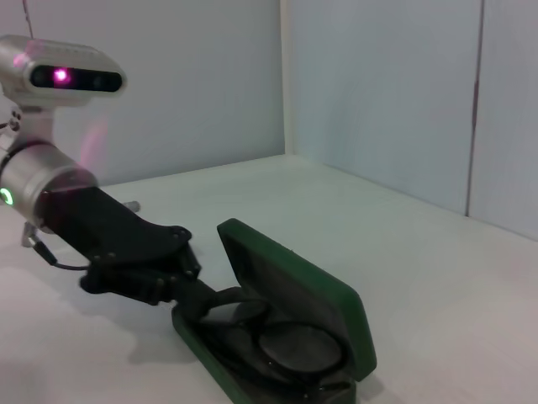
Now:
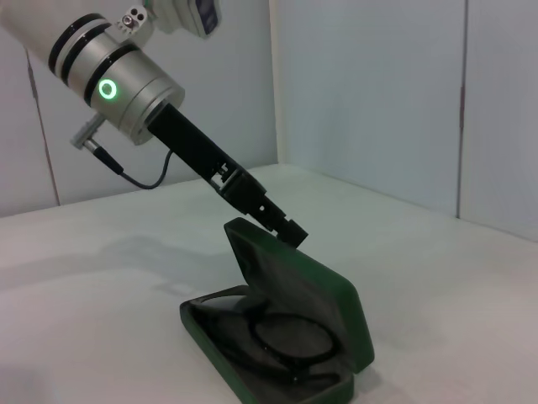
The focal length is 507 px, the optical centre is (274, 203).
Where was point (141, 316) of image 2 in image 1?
[140, 312]
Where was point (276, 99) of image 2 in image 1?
[284, 88]
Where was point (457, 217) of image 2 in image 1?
[466, 215]
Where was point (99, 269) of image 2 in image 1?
hidden
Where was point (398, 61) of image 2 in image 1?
[410, 54]
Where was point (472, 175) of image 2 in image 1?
[482, 173]
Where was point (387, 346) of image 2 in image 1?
[389, 351]
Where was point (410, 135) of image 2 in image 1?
[420, 130]
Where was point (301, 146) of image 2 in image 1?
[308, 137]
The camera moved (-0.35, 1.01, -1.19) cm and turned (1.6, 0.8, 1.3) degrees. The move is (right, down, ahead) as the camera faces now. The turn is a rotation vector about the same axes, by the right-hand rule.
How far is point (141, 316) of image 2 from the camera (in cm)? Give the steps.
In image 1: (140, 312)
Lens distortion: small
With the camera's turn undone = (140, 312) rotated by (-1.6, -0.8, -1.3) degrees = (134, 330)
Disparity in y = 330 - 316 = 14 px
Pixels from centre = 330 - 203 = 127 px
Depth = (focal length * move down - pixels from centre * move ahead) / disparity = (507 * 1.01 - 127 * (-1.19)) / 14 = (512.07 - (-151.13)) / 14 = 663.2 / 14 = 47.4 cm
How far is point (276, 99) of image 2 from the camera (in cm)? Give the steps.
In image 1: (284, 88)
Lens distortion: small
With the camera's turn undone = (284, 88) rotated by (-1.6, -0.8, -1.3) degrees = (274, 103)
Disparity in y = 103 - 99 = 4 px, too small to triangulate
Estimated depth ~ 96.5 cm
